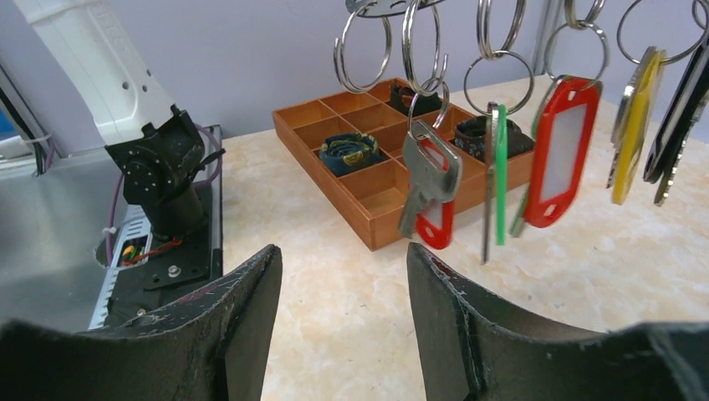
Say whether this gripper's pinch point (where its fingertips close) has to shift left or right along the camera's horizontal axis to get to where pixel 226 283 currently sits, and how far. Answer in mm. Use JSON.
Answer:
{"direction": "left", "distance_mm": 31}

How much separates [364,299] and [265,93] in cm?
48.5

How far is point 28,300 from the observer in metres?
0.393

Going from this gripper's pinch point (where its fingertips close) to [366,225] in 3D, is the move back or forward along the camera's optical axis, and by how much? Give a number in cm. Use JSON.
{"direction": "forward", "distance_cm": 24.9}

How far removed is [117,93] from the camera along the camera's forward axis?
0.333 meters

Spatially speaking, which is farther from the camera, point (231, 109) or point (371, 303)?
point (231, 109)

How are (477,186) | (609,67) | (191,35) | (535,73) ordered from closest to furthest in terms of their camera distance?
(477,186), (191,35), (609,67), (535,73)

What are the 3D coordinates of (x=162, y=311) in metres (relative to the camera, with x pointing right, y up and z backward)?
(-0.044, -0.025, -0.082)

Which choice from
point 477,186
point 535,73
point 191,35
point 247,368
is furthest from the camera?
point 535,73

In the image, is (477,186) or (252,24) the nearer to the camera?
(477,186)

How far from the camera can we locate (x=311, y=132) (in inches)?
22.57

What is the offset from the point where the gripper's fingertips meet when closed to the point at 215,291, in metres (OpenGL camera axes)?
(-0.032, -0.003, 0.055)

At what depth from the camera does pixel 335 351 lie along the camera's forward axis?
1.058ft

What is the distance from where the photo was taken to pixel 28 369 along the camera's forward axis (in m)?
0.036

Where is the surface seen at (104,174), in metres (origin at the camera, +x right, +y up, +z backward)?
(-0.417, 0.048, -0.597)

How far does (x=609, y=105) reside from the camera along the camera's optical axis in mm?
656

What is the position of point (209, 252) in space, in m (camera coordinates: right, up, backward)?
(-0.172, -0.059, -0.427)

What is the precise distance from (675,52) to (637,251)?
0.395 m

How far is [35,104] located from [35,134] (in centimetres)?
5.0

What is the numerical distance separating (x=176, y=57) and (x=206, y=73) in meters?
0.052

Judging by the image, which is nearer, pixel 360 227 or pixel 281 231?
pixel 360 227

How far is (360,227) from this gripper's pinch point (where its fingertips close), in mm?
271

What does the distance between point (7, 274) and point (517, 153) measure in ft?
2.111

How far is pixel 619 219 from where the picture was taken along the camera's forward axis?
0.424m

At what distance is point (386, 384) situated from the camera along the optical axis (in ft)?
0.970

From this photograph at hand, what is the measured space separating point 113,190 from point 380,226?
0.434 m

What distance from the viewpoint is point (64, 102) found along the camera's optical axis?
1.999 feet
